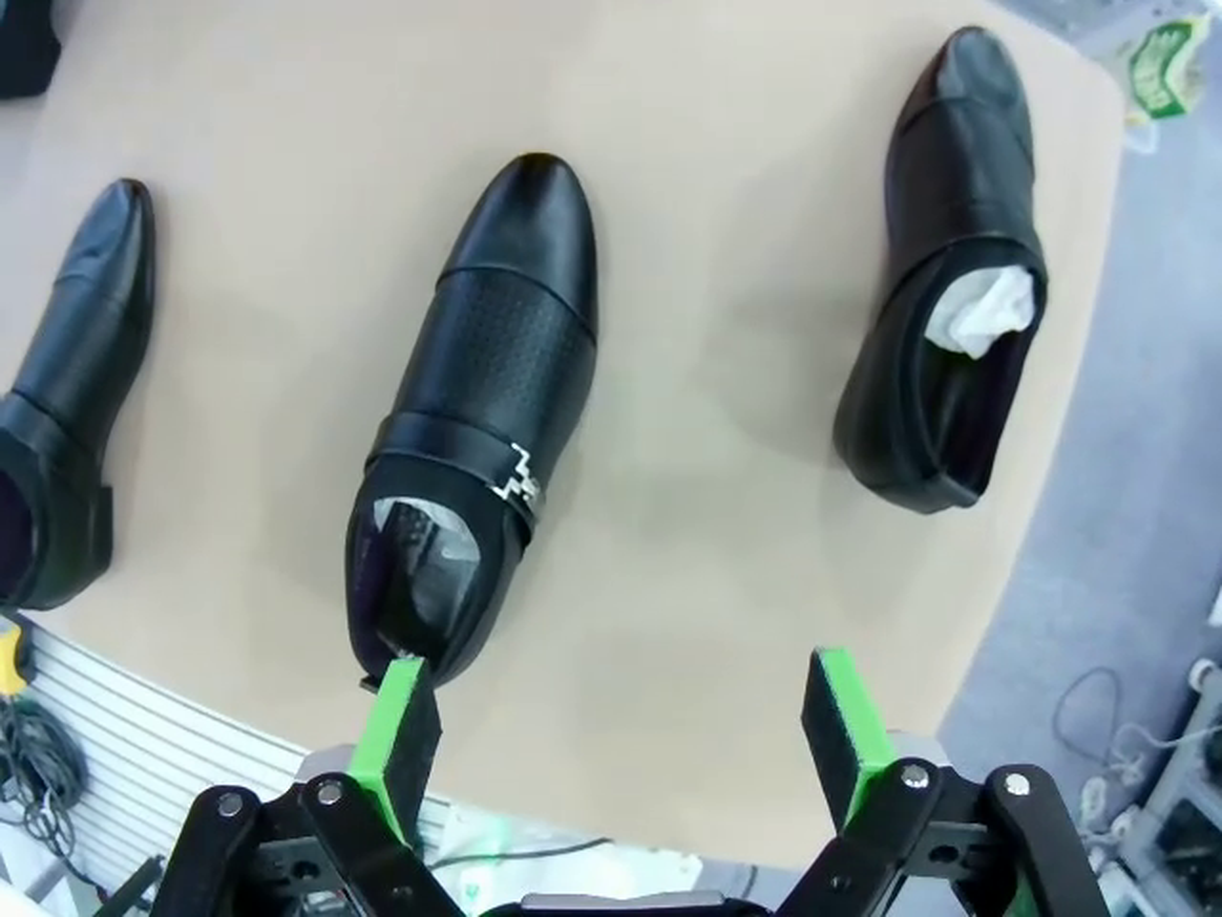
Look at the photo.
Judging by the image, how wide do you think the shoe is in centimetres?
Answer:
8.3 cm
